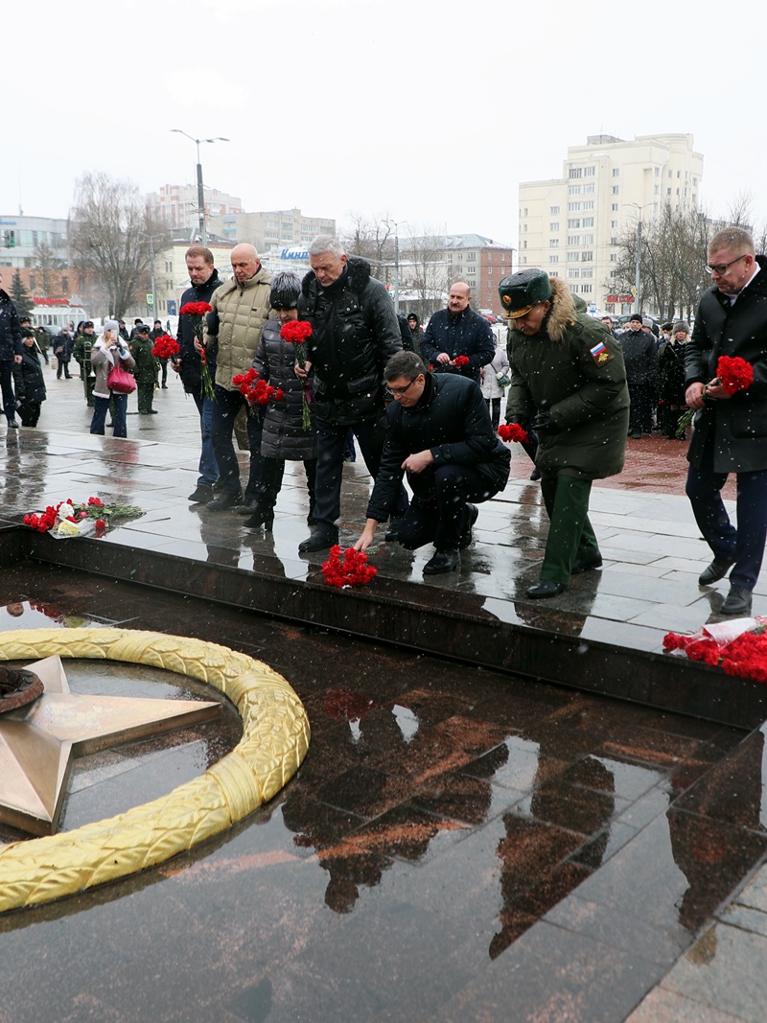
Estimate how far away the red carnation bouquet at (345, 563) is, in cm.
549.6
